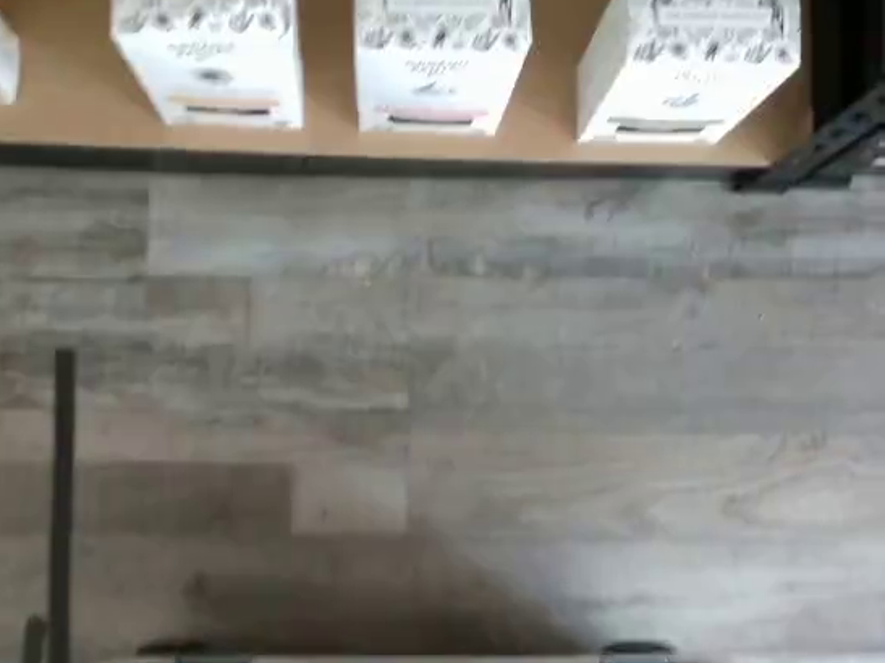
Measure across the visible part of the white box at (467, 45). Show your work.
Physical size: about 11.9 cm
Edges: (356, 45), (529, 45)
Size in pixels = 529 - 356 = 173 px
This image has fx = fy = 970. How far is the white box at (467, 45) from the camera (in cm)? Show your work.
Depth = focal length * physical size / size in pixels = 970 * 11.9 / 173 = 66.7 cm
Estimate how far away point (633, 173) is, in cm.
91.0
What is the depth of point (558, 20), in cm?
86.3
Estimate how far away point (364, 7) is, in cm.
67.5
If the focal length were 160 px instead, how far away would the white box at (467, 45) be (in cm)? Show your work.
Depth = focal length * physical size / size in pixels = 160 * 11.9 / 173 = 11.0 cm
